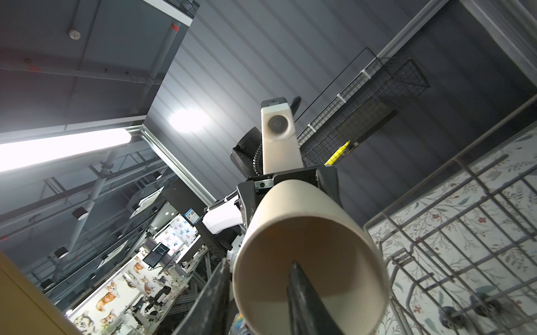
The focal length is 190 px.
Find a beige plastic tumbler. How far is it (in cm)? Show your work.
Pixel: (299, 214)
Endpoints: (237, 257), (381, 257)
Size in the image = 381 − 237 = 144 px
Actual size ≈ 6.5 cm
Depth = focal length × actual size / size in the image = 190 × 6.5 / 144 = 8.6 cm
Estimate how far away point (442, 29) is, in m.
0.51
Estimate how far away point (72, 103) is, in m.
2.37
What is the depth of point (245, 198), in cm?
20.4
